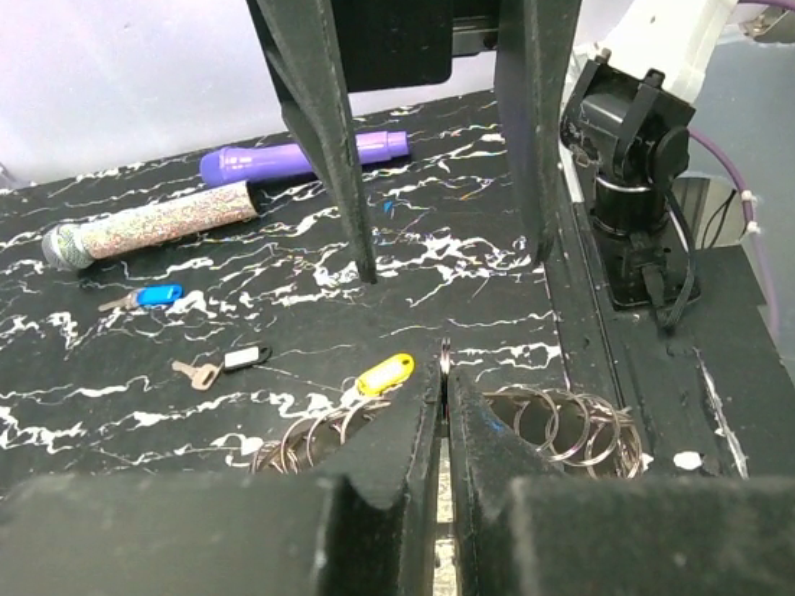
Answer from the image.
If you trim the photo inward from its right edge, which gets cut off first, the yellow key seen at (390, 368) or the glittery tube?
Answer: the yellow key
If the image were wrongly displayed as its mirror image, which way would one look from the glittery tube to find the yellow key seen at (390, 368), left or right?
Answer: left
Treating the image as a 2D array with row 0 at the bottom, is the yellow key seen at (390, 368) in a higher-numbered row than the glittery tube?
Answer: no
